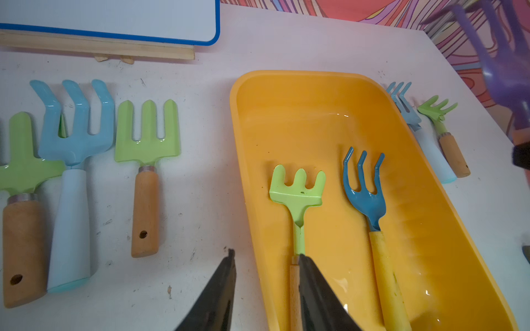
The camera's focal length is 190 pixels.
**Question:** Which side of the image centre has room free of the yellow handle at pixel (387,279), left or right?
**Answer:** left

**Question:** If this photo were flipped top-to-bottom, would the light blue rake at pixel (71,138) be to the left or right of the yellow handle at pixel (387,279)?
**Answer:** left

